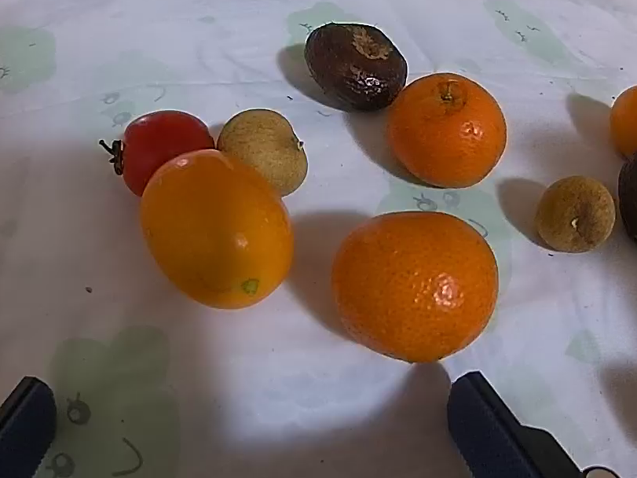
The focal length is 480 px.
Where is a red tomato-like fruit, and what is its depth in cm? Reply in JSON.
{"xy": [158, 137], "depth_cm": 13.6}
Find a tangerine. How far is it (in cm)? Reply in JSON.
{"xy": [411, 279], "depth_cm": 9.9}
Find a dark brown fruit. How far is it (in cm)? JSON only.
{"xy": [354, 63], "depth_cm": 16.1}
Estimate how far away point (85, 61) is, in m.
0.200
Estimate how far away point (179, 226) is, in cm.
10.7
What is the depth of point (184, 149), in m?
0.133
